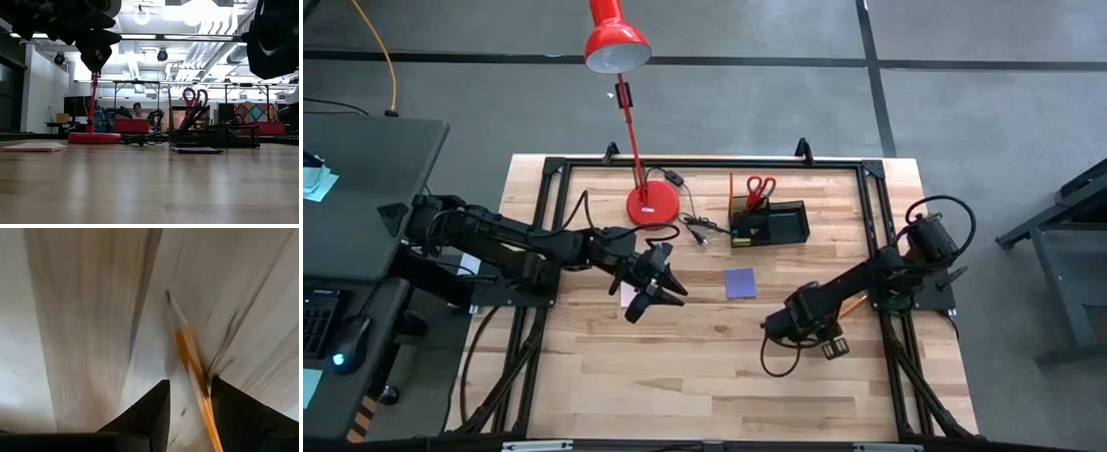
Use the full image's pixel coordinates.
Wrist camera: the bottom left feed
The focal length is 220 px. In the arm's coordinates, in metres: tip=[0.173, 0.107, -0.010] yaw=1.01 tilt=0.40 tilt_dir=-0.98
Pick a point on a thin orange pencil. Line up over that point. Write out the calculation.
Thin orange pencil: at (186, 350)
Spot straight below the gripper: (195, 387)
Error right in the image ≈ -0.006 m
Error up in the image ≈ 0.025 m
Image right, in the arm's axes = (cos(yaw), sin(yaw)) = (cos(1.01), sin(1.01)) = (0.532, 0.847)
Image up, in the arm's axes = (-sin(yaw), cos(yaw)) = (-0.847, 0.532)
Move = error right · image right + error up · image up = -0.006 · (0.532, 0.847) + 0.025 · (-0.847, 0.532) = (-0.024, 0.008) m
Goal = tip + move = (0.173, 0.107) + (-0.024, 0.008) = (0.149, 0.115) m
Distance to move = √((-0.024)² + 0.008²) = 0.025 m
Lined up to begin with (within 0.02 m)? 0.025 ≥ 0.02, so no
